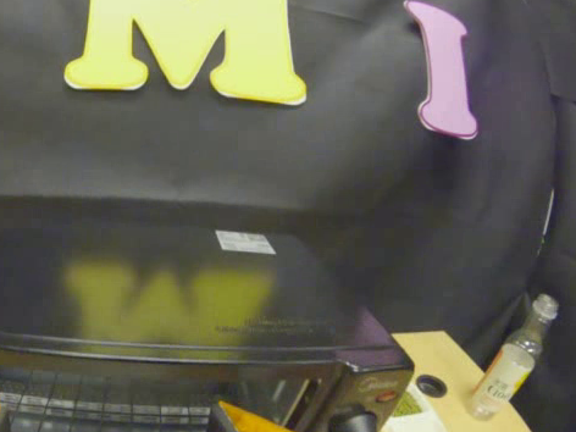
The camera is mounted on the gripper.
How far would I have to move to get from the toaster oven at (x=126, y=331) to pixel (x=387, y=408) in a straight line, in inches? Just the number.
6.9
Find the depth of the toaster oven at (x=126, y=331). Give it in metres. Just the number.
0.180
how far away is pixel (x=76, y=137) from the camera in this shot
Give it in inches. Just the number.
18.4
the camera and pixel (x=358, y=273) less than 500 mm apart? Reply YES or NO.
NO
